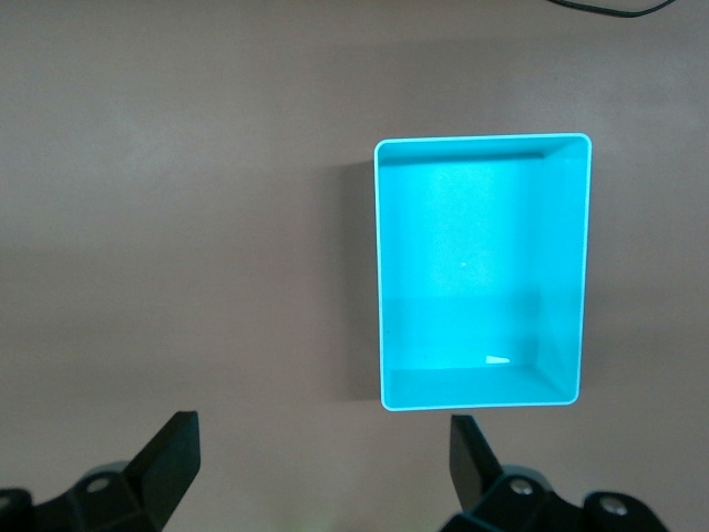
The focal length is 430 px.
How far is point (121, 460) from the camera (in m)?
0.631
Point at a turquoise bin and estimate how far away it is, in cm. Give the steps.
Location: (483, 215)
Edges: (378, 275), (585, 269)
Span in the image = sqrt((585 - 378)**2 + (275 - 269)**2) = 207 px
Physical span ~ 25.2 cm
Depth = focal length * physical span / span in the image = 430 * 25.2 / 207 = 52.3 cm
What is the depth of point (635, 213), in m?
0.571
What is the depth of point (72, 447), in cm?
63.0
